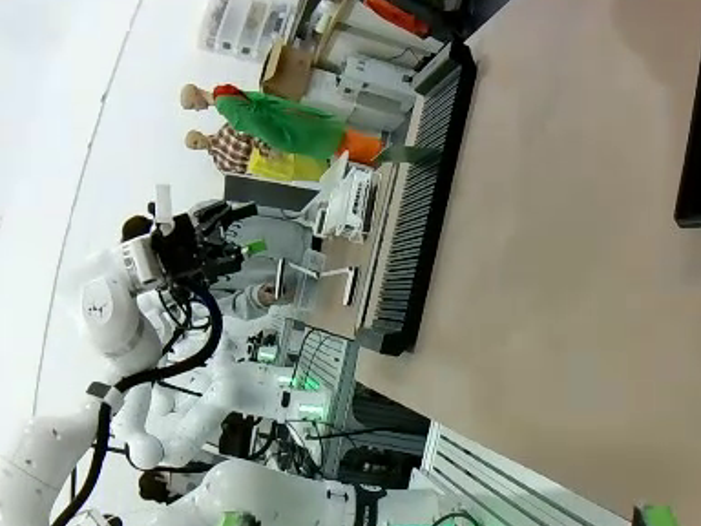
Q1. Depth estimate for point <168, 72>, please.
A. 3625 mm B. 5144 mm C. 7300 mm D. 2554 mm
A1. B

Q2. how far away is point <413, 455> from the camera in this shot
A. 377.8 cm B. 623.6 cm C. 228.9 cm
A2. C

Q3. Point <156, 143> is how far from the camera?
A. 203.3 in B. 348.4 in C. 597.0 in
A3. A

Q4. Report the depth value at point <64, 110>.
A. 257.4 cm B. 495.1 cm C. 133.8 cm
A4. B

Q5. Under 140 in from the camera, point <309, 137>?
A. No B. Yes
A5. A

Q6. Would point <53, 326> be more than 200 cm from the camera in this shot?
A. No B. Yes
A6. B

